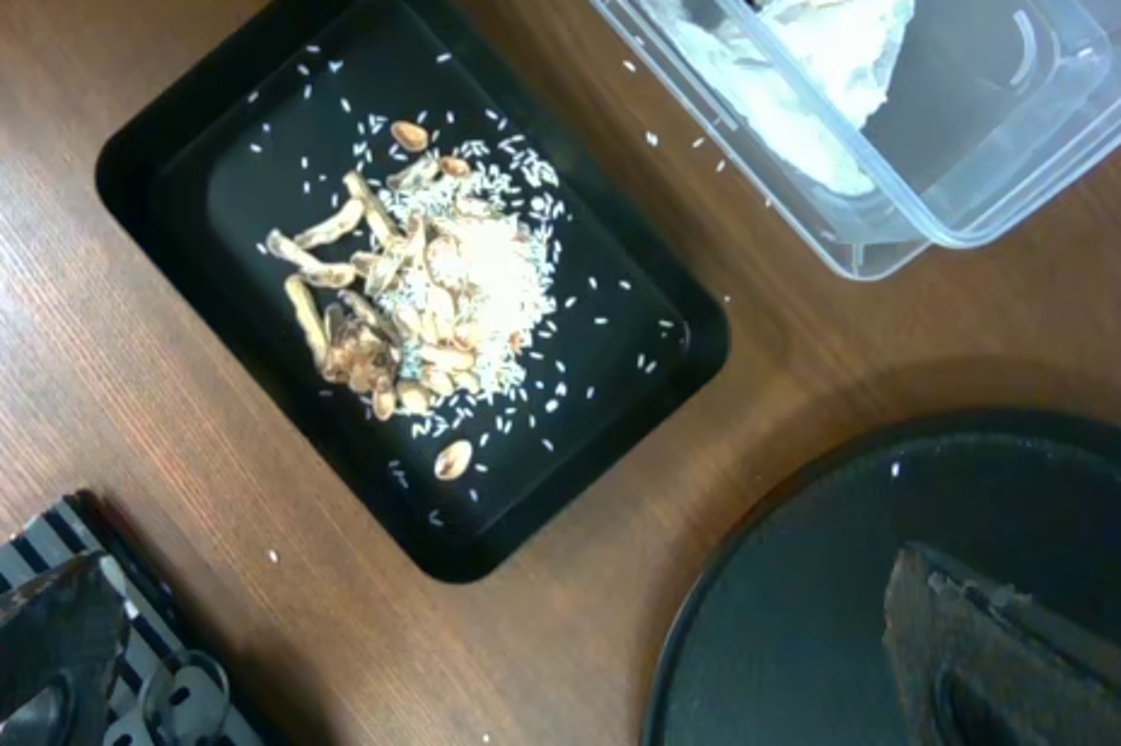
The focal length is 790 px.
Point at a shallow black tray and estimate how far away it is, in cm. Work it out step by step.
Position in the image: (201, 175)
Opposite edges: (227, 41), (598, 471)
Span in the image = √((598 − 227)² + (471 − 41)²) = 568 px
Physical span ≈ 27.6 cm
Depth = focal length × physical span / span in the image = 790 × 27.6 / 568 = 38.4 cm
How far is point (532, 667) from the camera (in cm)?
40.3
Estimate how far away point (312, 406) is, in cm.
40.4
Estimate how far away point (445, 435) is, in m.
0.41
